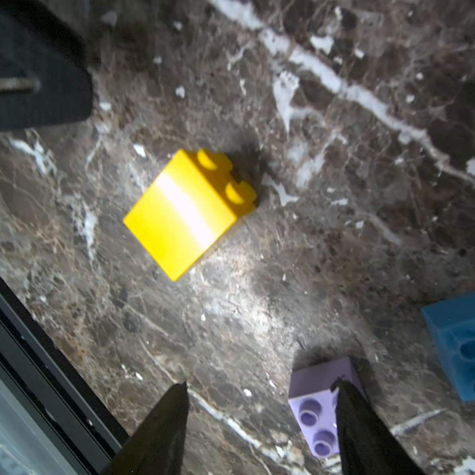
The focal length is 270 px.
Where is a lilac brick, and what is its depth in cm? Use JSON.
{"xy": [312, 401], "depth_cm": 12.3}
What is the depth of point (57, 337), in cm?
17.9
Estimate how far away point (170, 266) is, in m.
0.109
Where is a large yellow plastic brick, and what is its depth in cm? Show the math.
Pixel: (193, 202)
Endpoints: (159, 174), (217, 238)
Size in the image = √((217 - 159)² + (238 - 174)²) = 86 px
Actual size ≈ 3.1 cm
Depth = focal length · actual size / size in the image = 270 · 3.1 / 86 = 9.7 cm
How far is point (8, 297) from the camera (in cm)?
18.2
